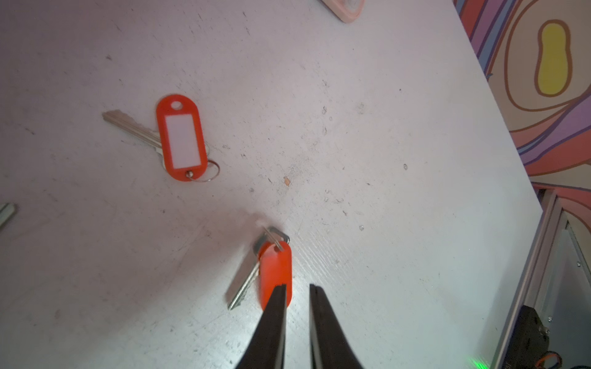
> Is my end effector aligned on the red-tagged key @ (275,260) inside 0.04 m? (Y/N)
Y
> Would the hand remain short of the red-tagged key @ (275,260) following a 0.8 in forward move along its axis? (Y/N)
Y
